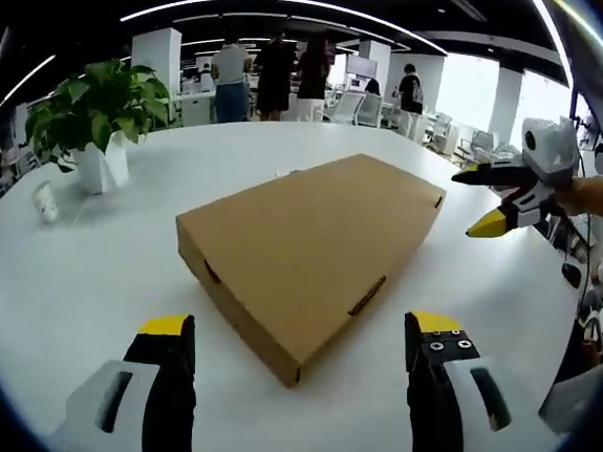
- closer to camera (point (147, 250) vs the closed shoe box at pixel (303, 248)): The closed shoe box at pixel (303, 248).
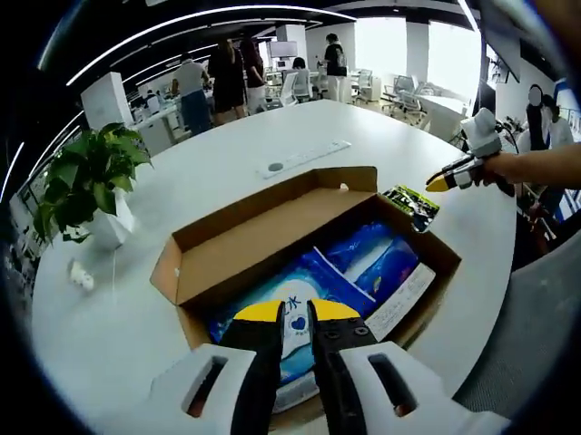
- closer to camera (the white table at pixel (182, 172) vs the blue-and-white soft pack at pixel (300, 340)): The blue-and-white soft pack.
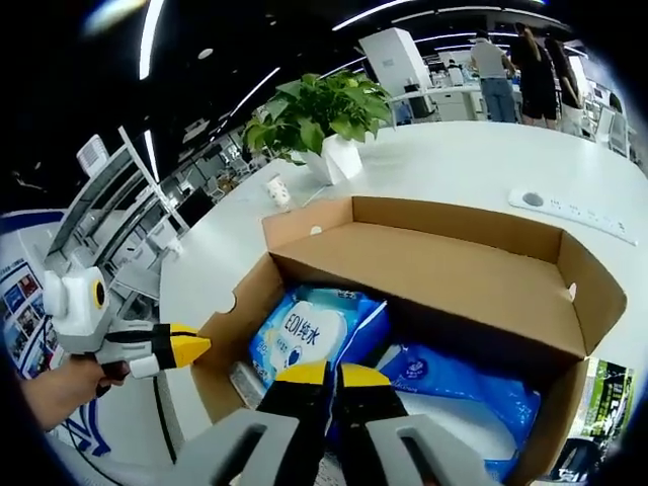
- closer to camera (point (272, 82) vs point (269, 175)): Point (269, 175).
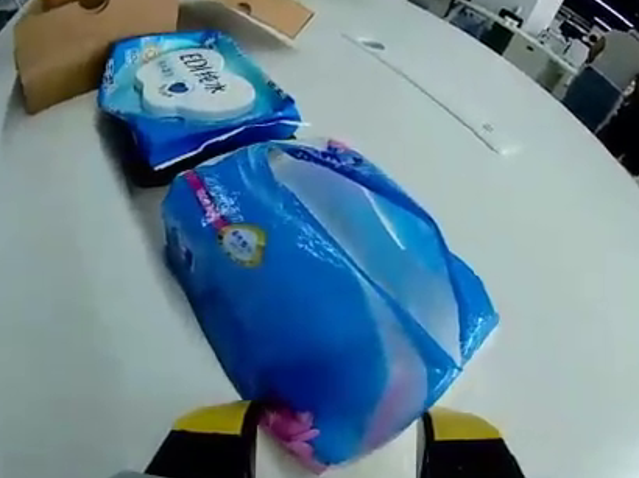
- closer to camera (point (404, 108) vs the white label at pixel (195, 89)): The white label at pixel (195, 89).
